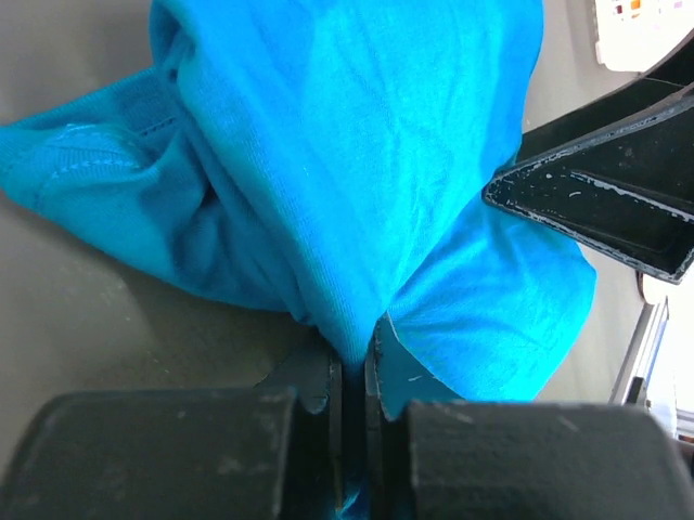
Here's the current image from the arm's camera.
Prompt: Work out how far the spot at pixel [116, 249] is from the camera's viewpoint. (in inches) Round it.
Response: It's about 4 inches away.

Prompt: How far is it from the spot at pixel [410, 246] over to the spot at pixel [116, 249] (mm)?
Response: That's roughly 89 millimetres.

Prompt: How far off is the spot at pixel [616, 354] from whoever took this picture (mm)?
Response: Its depth is about 468 millimetres.

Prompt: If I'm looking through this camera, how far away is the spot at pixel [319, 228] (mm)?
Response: Estimated at 101 millimetres.

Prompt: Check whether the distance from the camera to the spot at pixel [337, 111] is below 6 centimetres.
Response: no

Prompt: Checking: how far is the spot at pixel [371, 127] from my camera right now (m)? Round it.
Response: Around 0.13 metres.

